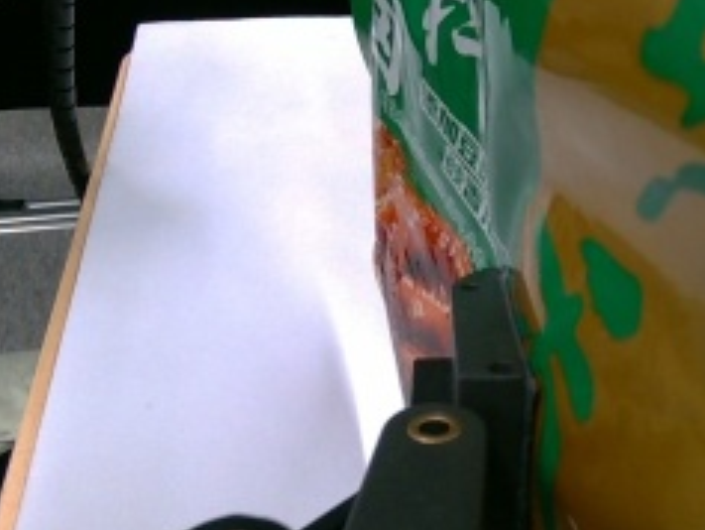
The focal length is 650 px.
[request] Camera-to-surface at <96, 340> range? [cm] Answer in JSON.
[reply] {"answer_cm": 27.2}
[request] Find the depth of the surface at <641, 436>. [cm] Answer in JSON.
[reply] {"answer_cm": 6.2}
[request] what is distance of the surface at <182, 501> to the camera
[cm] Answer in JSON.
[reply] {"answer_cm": 22.1}
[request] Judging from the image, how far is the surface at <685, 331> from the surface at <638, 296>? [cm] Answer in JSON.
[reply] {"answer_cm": 0.7}
